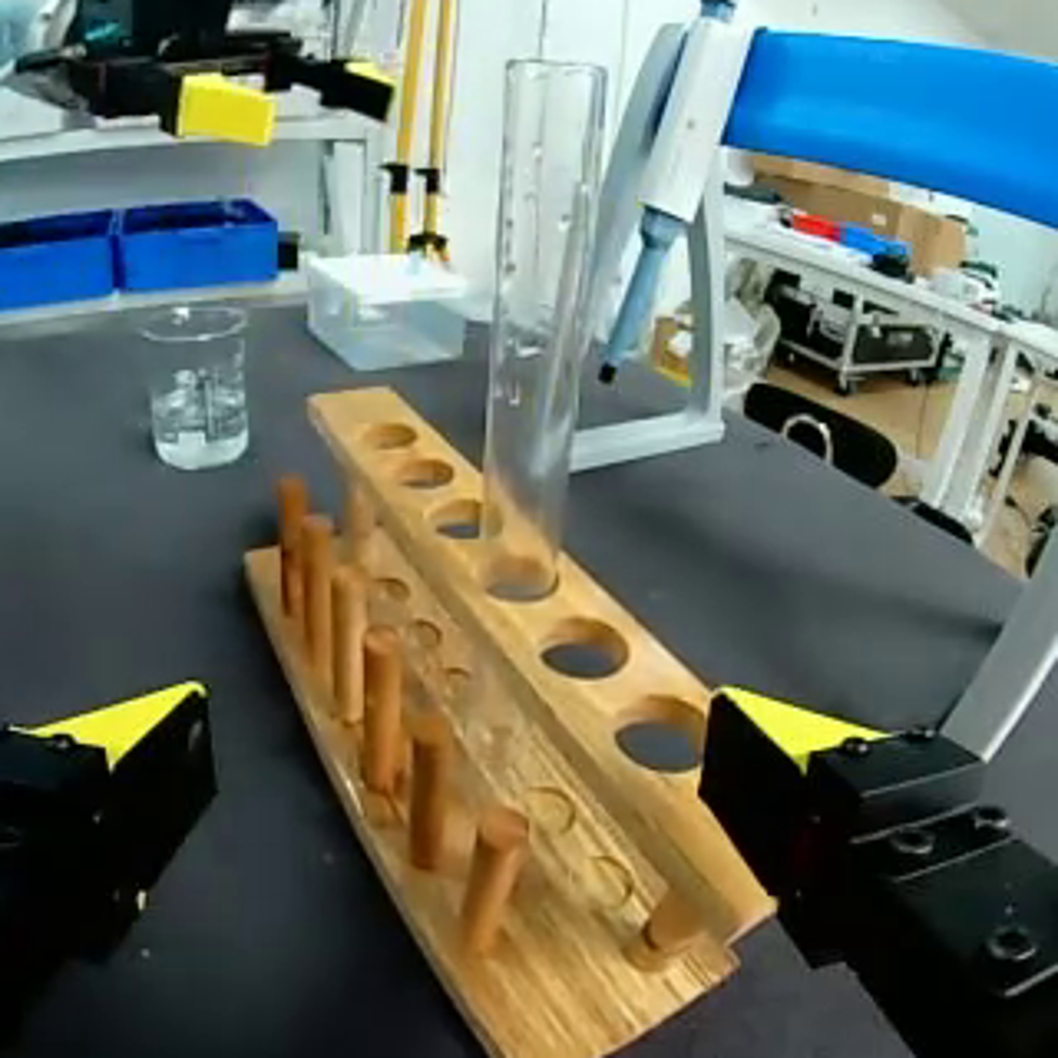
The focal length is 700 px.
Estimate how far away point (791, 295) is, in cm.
302.9
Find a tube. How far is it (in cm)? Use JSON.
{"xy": [557, 100], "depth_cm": 11.8}
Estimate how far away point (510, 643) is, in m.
0.158
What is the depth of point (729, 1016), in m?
0.134
